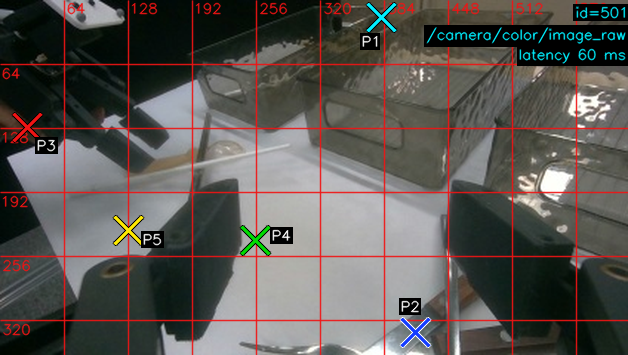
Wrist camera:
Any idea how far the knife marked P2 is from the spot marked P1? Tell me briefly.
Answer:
roughly 43.0 centimeters
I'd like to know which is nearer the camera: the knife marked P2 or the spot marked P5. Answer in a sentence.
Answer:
That would be the knife marked P2.
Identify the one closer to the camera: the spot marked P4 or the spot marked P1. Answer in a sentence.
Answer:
I'd say the spot marked P4.
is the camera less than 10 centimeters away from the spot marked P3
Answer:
nope
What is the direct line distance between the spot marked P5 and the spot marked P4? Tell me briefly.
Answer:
About 12.5 centimeters apart.
